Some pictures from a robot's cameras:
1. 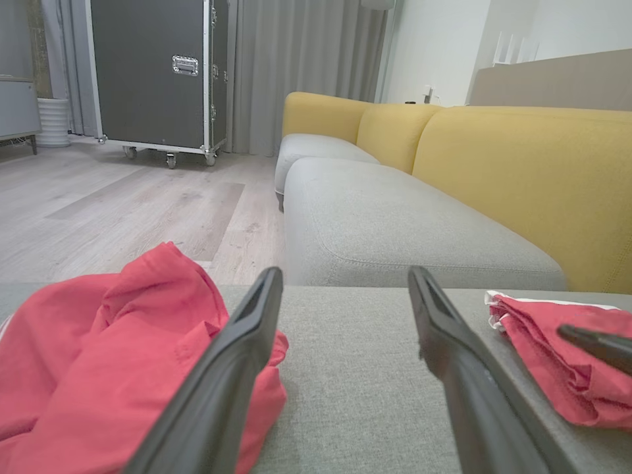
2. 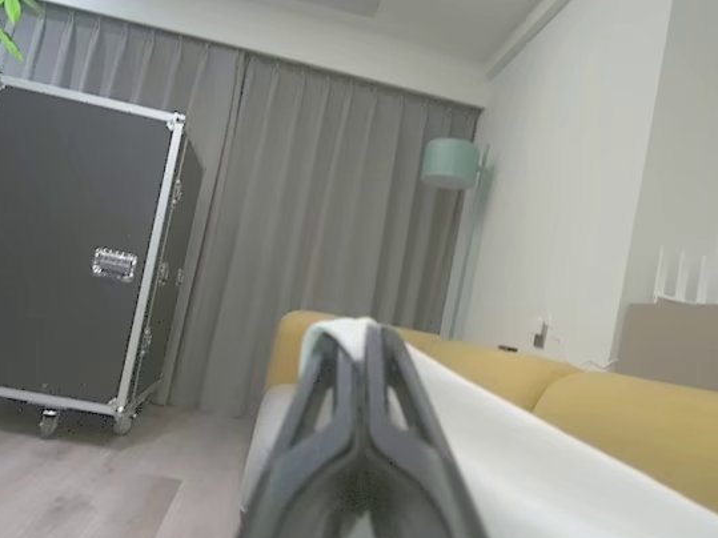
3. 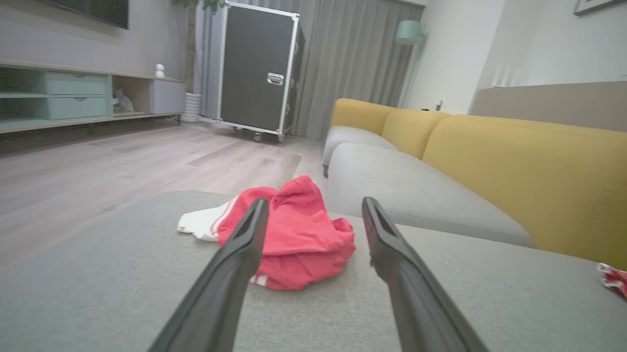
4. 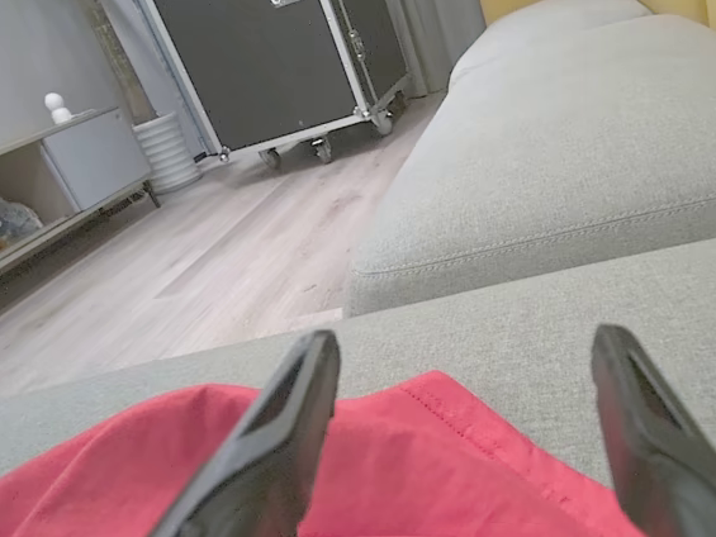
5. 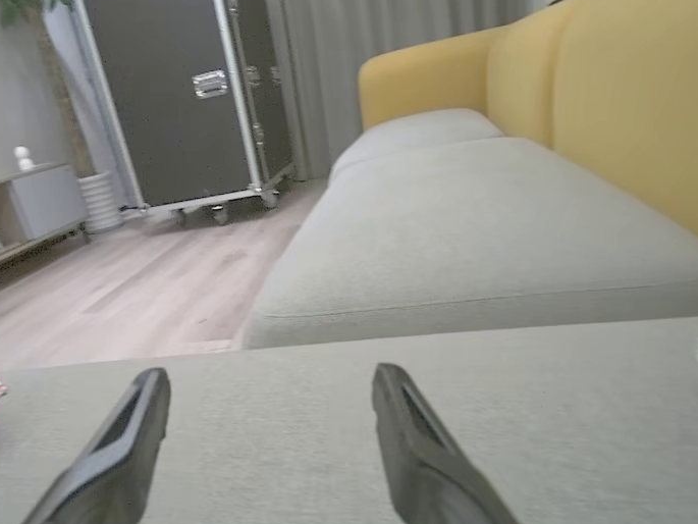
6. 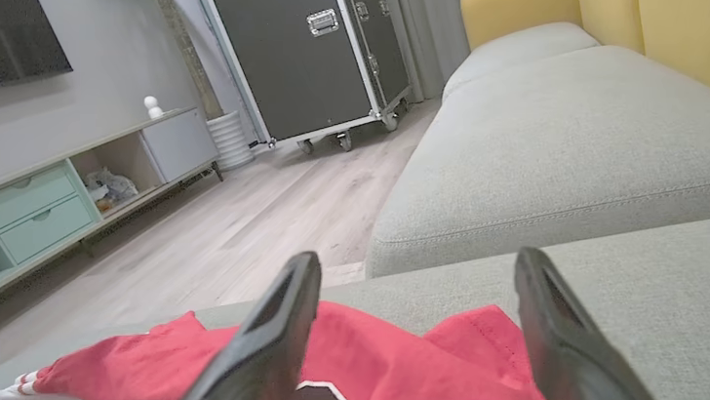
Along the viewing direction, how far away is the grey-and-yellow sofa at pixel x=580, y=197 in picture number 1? 0.67 m
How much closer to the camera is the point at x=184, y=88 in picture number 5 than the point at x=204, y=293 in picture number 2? 1.03 m
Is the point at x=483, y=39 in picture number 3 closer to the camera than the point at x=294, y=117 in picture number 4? yes
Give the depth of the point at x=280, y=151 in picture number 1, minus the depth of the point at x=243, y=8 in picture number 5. -0.75 m
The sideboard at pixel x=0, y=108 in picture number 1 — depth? 1.97 m
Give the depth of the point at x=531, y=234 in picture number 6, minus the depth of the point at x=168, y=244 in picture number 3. 0.25 m
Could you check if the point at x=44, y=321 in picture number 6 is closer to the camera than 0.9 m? no
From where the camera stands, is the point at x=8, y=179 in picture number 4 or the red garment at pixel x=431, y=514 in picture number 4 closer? the red garment at pixel x=431, y=514 in picture number 4
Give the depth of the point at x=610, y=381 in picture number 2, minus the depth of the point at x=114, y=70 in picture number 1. -0.70 m
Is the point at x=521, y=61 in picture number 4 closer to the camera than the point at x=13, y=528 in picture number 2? yes
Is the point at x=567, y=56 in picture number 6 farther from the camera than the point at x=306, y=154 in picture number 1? no
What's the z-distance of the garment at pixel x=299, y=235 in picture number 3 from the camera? 0.27 m
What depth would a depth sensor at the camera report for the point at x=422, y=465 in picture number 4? 0.21 m
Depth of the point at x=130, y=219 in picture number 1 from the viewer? 1.47 m
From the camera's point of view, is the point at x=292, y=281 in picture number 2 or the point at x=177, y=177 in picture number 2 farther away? the point at x=292, y=281 in picture number 2
